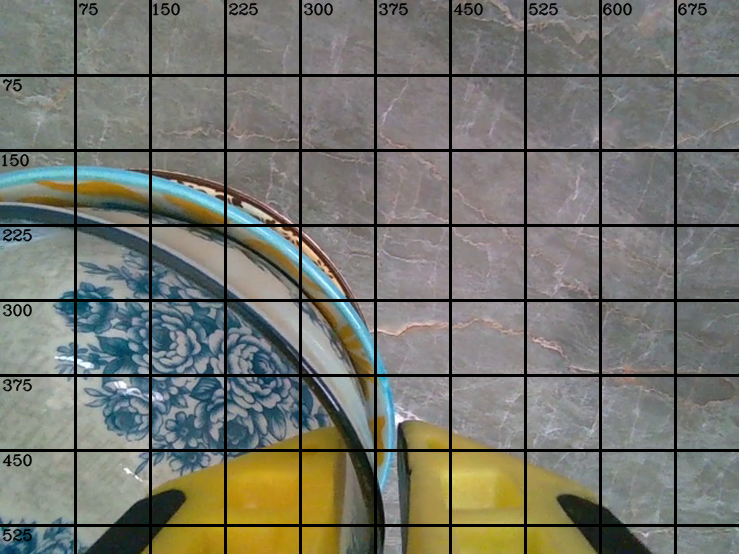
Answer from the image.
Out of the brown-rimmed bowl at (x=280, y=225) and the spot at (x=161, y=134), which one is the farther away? the spot at (x=161, y=134)
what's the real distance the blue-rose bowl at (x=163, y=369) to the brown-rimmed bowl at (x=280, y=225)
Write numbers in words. three inches
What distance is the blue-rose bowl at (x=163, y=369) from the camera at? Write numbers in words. five inches
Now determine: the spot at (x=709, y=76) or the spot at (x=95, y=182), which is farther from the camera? the spot at (x=709, y=76)
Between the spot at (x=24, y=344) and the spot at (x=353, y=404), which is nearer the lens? the spot at (x=353, y=404)
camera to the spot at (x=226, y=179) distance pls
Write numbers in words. six inches
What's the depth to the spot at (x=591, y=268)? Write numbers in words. seven inches
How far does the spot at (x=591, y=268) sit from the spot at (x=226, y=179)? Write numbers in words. six inches
